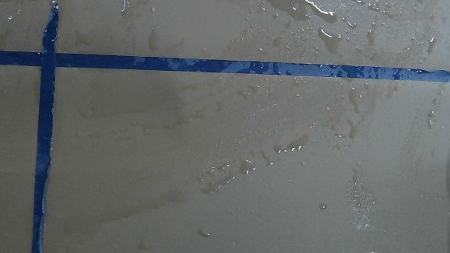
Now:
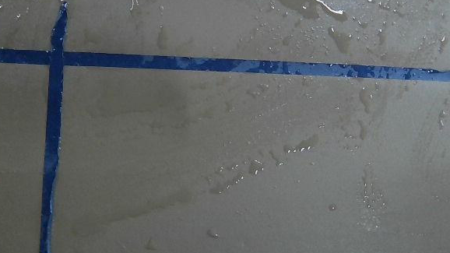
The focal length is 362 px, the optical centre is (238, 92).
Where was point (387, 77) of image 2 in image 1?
[376, 77]
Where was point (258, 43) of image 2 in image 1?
[249, 44]
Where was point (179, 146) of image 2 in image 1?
[170, 147]
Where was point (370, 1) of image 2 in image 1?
[359, 2]
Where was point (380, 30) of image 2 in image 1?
[369, 31]
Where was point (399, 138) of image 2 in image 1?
[388, 137]
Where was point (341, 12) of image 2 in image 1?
[331, 13]
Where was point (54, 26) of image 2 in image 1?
[45, 28]
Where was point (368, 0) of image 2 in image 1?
[358, 1]
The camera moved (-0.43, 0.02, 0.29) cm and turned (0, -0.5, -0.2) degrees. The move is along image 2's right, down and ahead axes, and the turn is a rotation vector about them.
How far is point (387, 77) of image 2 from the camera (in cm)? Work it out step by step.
Match in image 1: (376, 77)
Lens distortion: small
Corrected for the turn = (376, 77) rotated by (0, 0.5, 0.2) degrees = (380, 77)
Disparity in x = 380 − 387 = -7 px, too small to triangulate
Depth ≈ 29.5 cm
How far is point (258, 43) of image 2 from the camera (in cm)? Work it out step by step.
Match in image 1: (249, 44)
Lens distortion: small
Corrected for the turn = (249, 44) rotated by (0, 0.5, 0.2) degrees = (252, 44)
Disparity in x = 252 − 258 = -6 px, too small to triangulate
Depth ≈ 28.0 cm
